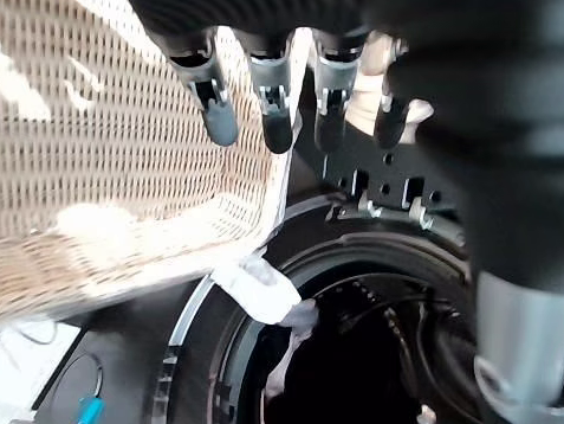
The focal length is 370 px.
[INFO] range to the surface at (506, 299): 6.7 centimetres.
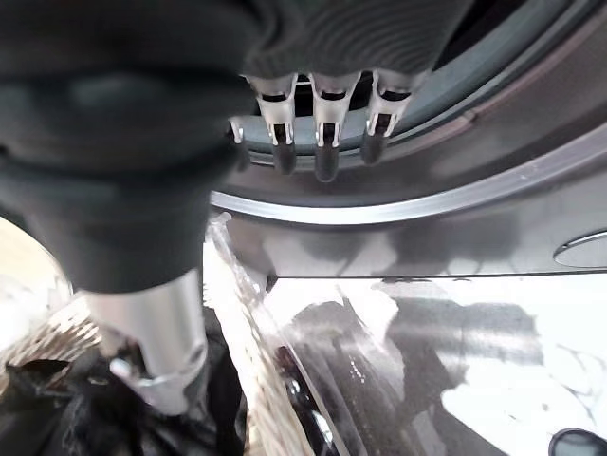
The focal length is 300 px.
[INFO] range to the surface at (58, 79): 4.3 centimetres.
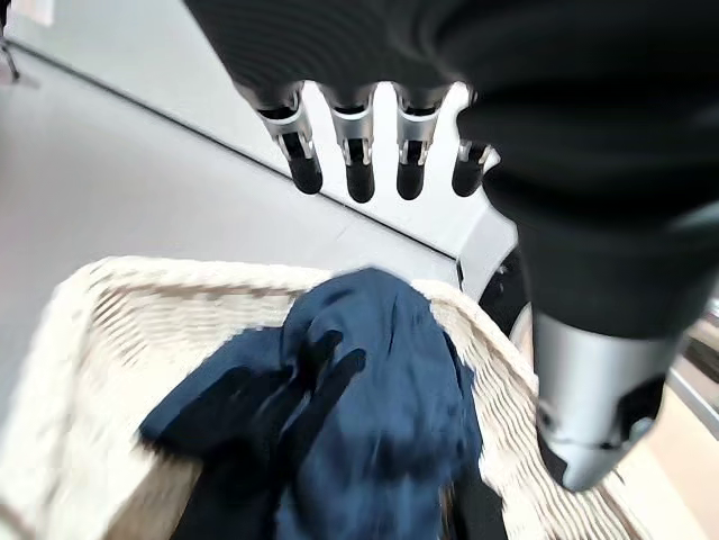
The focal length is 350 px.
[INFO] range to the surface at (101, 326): 21.3 centimetres.
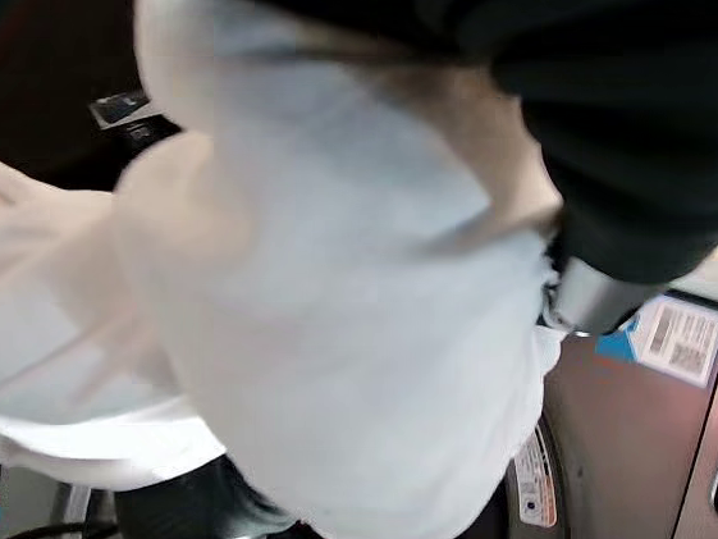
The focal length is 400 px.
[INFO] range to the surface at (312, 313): 8.3 centimetres.
